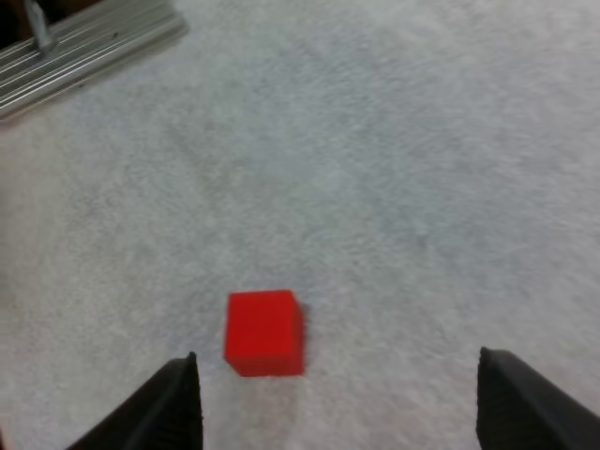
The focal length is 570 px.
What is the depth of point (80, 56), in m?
0.512
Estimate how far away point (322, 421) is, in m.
0.329
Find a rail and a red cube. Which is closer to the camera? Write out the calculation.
Rail: at (84, 37), depth ≈ 52.3 cm
Red cube: at (264, 331), depth ≈ 32.2 cm
Comparison: 32.2 < 52.3
Closer to the camera: red cube
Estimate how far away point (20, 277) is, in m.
0.417
